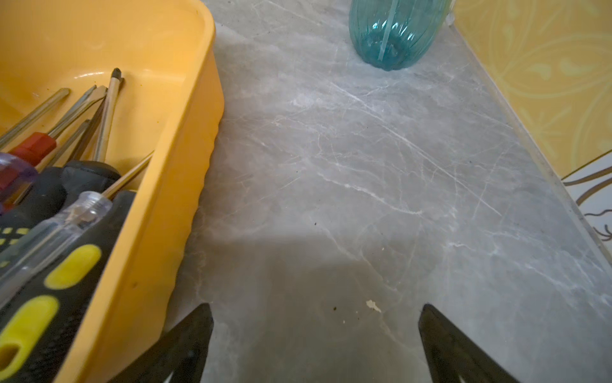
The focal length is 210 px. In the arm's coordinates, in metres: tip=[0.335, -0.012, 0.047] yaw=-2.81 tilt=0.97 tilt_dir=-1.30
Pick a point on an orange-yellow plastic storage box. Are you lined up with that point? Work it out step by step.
Orange-yellow plastic storage box: at (64, 40)
Going straight down, the gripper lands at: (304, 315)
Error right in the picture ~ -0.199 m
Error up in the picture ~ 0.181 m
Picture right, in the arm's axes = (cos(yaw), sin(yaw)) = (cos(-2.81), sin(-2.81)) = (-0.946, -0.326)
Picture up, in the arm's axes = (-sin(yaw), cos(yaw)) = (0.326, -0.946)
Move = error right * picture right + error up * picture up = -0.199 * (-0.946, -0.326) + 0.181 * (0.326, -0.946) = (0.247, -0.106) m
Target = tip + move = (0.335, -0.012) + (0.247, -0.106) = (0.582, -0.118) m
Length of the move = sqrt(0.247**2 + (-0.106)**2) = 0.269 m
Lined up (within 0.02 m)? 0.269 >= 0.02, so no
